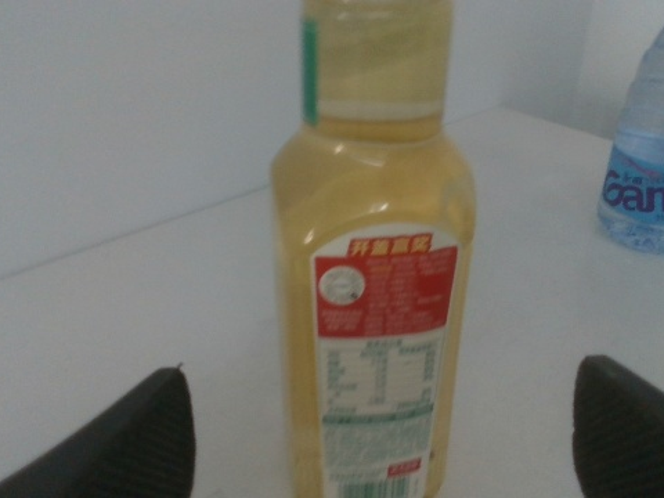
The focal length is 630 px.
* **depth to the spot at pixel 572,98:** 72.5 cm
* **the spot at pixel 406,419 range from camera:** 20.0 cm
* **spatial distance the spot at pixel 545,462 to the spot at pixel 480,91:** 43.2 cm
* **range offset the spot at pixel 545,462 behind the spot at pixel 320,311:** 8.8 cm
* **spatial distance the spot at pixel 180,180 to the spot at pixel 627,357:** 30.1 cm
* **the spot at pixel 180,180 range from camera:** 43.7 cm
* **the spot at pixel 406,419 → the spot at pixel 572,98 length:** 62.8 cm
